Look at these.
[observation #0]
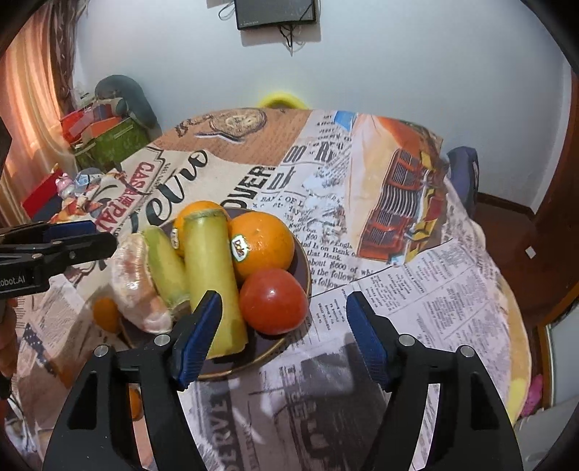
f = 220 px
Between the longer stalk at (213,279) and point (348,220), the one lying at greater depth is point (348,220).
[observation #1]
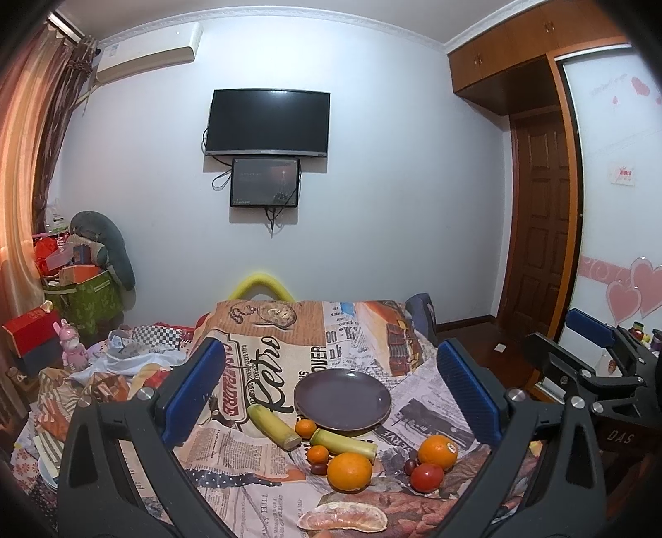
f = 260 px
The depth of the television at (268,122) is 127.6 centimetres.
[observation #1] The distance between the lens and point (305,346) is 67.8 centimetres.
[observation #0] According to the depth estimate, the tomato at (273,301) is 14.2 centimetres from the camera.
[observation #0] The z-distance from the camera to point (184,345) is 7.0 centimetres.
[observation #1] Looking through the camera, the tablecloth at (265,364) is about 55.8 centimetres away.
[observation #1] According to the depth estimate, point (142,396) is 6.2 centimetres from the camera.
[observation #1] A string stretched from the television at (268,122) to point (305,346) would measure 124.9 centimetres.
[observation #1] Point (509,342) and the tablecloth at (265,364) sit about 209.2 centimetres from each other.
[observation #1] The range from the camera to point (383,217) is 164.1 centimetres.
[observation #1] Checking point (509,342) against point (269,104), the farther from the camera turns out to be point (509,342).
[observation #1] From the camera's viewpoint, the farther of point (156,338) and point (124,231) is point (124,231).
